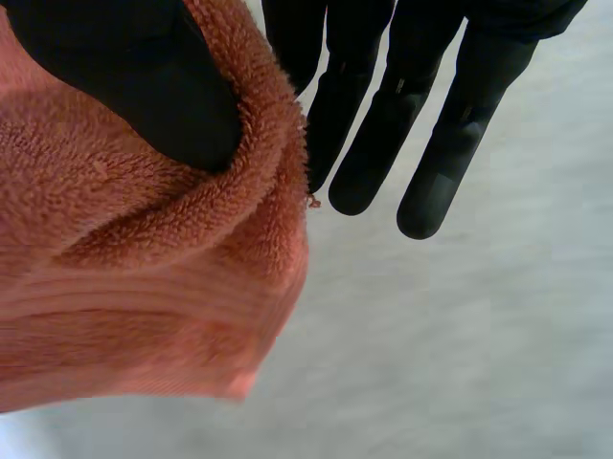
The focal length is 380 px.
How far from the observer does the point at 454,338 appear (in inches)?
18.45

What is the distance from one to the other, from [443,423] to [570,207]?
12.29 inches

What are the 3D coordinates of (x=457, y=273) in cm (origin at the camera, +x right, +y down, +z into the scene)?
(18.7, 5.7, 45.8)

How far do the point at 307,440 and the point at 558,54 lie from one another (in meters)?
0.550

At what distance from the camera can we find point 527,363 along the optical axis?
18.77 inches

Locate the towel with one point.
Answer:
(144, 287)

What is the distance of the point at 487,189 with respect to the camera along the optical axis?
0.445 metres

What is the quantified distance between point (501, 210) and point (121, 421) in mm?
531

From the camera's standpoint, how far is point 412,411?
1.568 feet

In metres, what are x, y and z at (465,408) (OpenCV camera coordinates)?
(0.208, 0.235, 0.481)

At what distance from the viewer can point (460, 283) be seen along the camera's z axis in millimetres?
460

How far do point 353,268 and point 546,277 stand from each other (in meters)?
0.241

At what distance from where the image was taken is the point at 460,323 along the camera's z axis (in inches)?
18.36

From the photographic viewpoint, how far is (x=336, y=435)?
47.7cm

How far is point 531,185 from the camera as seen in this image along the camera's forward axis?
44.7cm
